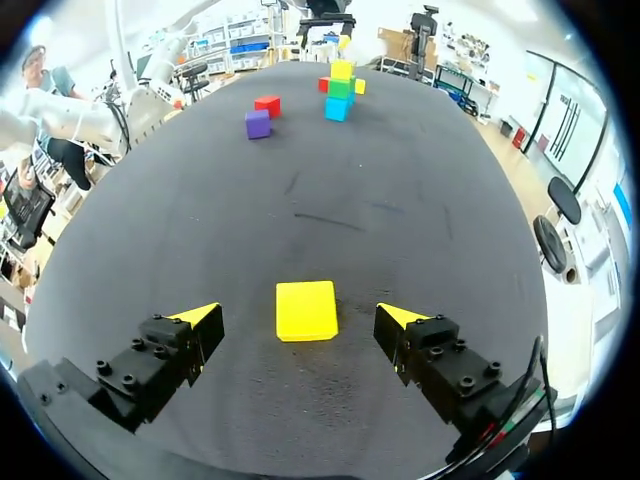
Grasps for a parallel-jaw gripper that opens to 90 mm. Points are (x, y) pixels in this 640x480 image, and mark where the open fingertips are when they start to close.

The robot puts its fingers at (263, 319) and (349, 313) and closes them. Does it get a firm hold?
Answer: Yes

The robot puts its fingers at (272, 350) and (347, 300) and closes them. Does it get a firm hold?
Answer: Yes

